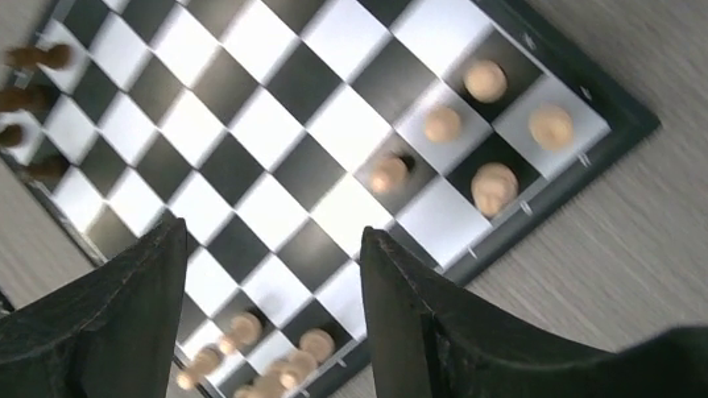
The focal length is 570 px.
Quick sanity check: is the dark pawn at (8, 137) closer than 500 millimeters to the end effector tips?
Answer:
yes
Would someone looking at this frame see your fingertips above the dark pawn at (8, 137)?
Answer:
no
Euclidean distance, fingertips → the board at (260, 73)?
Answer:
16.1 centimeters
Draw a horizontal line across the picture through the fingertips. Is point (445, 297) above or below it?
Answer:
below
